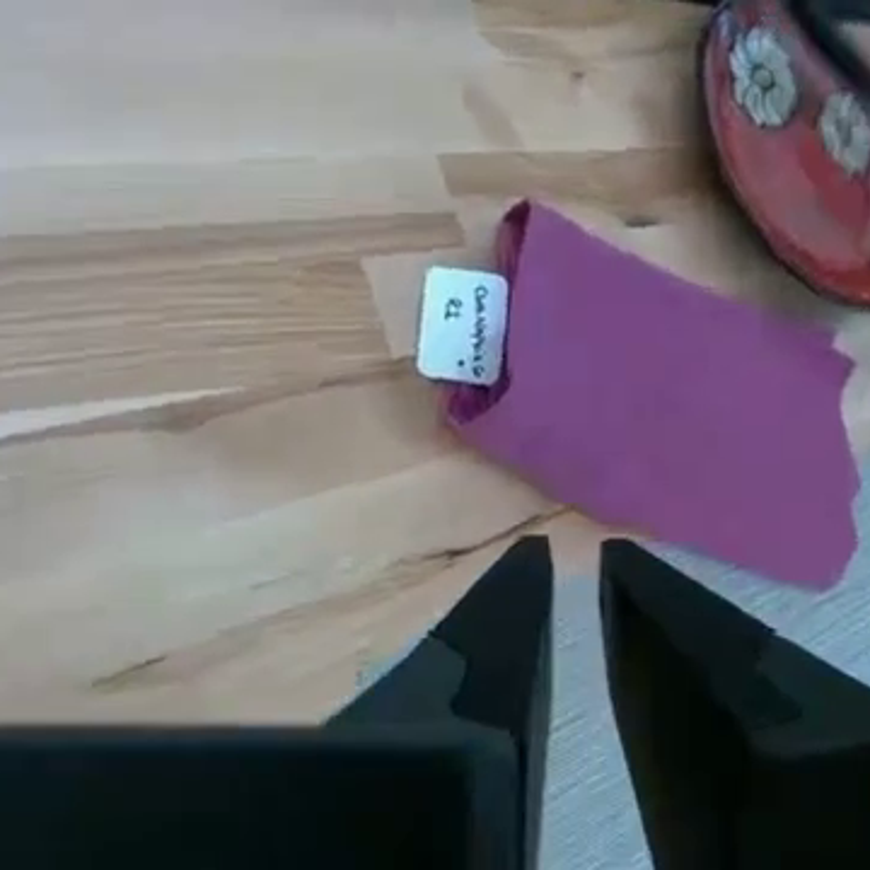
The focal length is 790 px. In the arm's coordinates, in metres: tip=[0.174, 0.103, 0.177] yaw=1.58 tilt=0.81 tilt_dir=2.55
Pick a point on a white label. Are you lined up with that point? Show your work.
White label: at (465, 315)
Spot straight below the gripper: (264, 637)
Offset right in the image ~ 0.072 m
Offset up in the image ~ 0.137 m
Image right, in the arm's axes = (cos(yaw), sin(yaw)) = (cos(1.58), sin(1.58)) = (-0.009, 1.000)
Image up, in the arm's axes = (-sin(yaw), cos(yaw)) = (-1.000, -0.009)
Move = offset right * image right + offset up * image up = 0.072 * (-0.009, 1.000) + 0.137 * (-1.000, -0.009) = (-0.138, 0.071) m
New position = tip + move = (0.174, 0.103) + (-0.138, 0.071) = (0.036, 0.174) m
Length of the move = sqrt((-0.138)**2 + 0.071**2) = 0.155 m
Lined up (within 0.02 m)? 0.155 >= 0.02, so no
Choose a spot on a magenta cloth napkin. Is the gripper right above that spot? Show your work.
Magenta cloth napkin: at (663, 402)
Spot straight below the gripper: (264, 637)
Offset right in the image ~ 0.184 m
Offset up in the image ~ 0.118 m
Image right, in the arm's axes = (cos(yaw), sin(yaw)) = (cos(1.58), sin(1.58)) = (-0.009, 1.000)
Image up, in the arm's axes = (-sin(yaw), cos(yaw)) = (-1.000, -0.009)
Move = offset right * image right + offset up * image up = 0.184 * (-0.009, 1.000) + 0.118 * (-1.000, -0.009) = (-0.120, 0.183) m
New position = tip + move = (0.174, 0.103) + (-0.120, 0.183) = (0.054, 0.286) m
Length of the move = sqrt((-0.120)**2 + 0.183**2) = 0.219 m
Lined up (within 0.02 m)? 0.219 >= 0.02, so no
